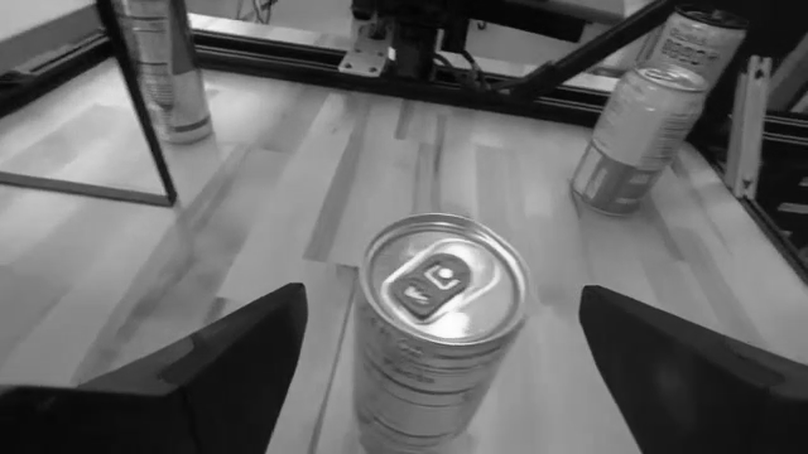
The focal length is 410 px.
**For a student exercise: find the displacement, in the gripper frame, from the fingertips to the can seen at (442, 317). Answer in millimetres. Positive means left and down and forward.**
[+1, +5, +0]

